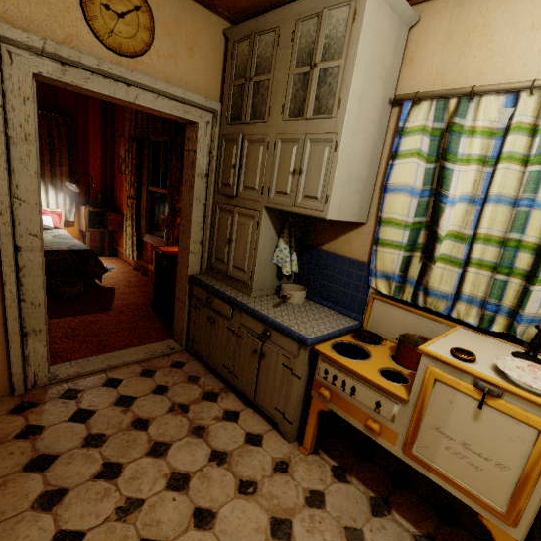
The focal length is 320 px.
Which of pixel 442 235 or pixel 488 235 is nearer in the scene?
pixel 488 235

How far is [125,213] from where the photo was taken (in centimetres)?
547

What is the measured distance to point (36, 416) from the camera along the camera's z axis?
214 centimetres

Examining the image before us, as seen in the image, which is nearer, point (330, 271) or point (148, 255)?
point (330, 271)

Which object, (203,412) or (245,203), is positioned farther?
(245,203)

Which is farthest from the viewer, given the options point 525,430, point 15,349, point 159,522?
point 15,349

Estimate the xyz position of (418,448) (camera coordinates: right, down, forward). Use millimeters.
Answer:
(736, 885, 1517)

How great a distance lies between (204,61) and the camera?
262cm

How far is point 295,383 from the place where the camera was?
82.8 inches

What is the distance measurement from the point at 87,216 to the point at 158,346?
3822mm

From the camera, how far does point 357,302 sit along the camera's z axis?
243 cm

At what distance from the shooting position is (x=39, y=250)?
2212 mm

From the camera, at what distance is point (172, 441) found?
2.07 metres

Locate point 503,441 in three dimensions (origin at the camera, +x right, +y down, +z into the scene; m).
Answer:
(0.97, 0.71, 1.25)

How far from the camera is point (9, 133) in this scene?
1.97 m

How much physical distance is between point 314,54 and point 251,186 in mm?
948

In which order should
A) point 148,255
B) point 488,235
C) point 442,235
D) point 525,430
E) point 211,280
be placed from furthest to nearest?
point 148,255 > point 211,280 > point 442,235 > point 488,235 > point 525,430

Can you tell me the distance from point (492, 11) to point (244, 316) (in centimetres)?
237

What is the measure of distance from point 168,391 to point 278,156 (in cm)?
202

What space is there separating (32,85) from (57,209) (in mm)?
4219

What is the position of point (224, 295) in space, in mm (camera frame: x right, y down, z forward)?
(-366, 207, 2585)

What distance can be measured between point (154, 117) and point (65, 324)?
280 centimetres

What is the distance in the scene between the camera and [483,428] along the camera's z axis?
130 centimetres
